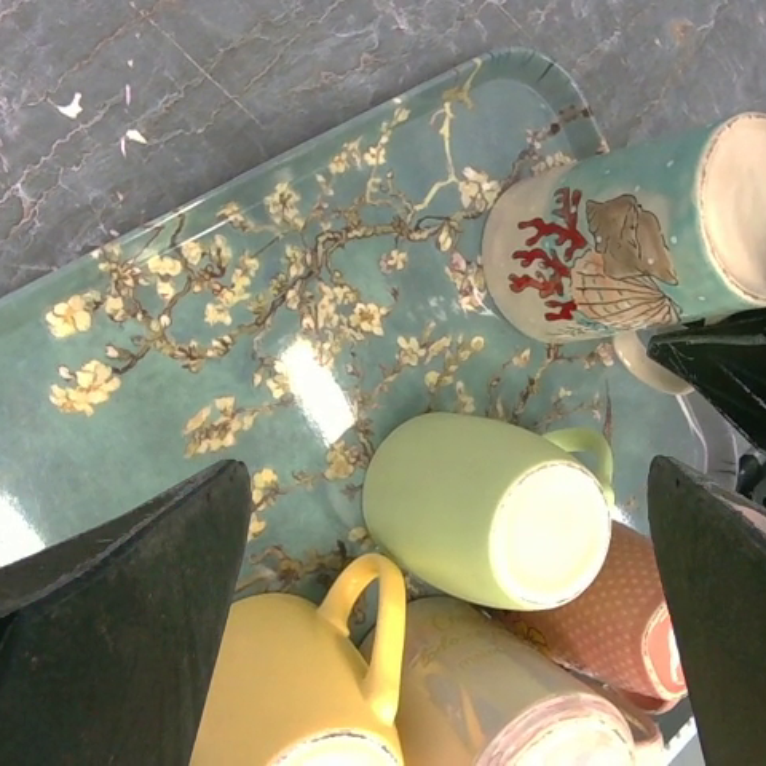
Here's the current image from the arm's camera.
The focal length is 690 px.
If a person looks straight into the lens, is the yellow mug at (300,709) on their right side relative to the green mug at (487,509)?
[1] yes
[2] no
1
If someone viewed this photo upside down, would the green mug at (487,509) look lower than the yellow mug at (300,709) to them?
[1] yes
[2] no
1
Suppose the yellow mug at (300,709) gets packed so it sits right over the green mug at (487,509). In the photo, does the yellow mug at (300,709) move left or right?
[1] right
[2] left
1
